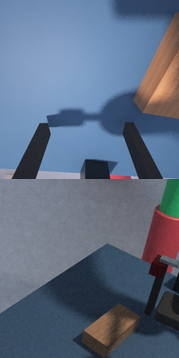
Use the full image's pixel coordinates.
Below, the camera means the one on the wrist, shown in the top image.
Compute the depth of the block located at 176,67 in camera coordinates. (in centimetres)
8.6 cm
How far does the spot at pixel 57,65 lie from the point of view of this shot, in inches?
4.1 in
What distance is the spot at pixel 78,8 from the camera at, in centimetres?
8.4 cm
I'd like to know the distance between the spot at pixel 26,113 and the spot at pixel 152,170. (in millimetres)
144 mm
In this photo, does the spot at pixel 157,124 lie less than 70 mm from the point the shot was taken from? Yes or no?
no
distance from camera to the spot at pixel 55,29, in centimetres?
9.0 cm
